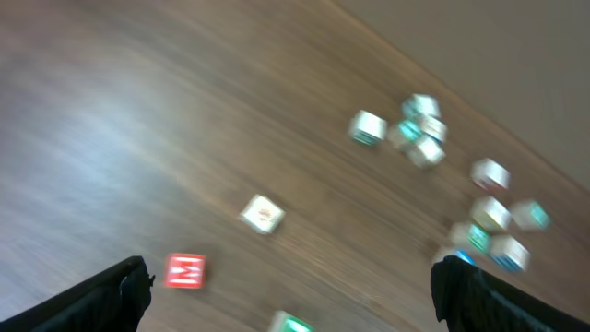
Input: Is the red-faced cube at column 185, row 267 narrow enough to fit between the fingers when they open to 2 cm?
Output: no
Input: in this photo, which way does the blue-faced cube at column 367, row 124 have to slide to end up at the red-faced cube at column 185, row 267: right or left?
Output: left
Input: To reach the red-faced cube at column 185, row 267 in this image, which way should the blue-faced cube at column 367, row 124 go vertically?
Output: down
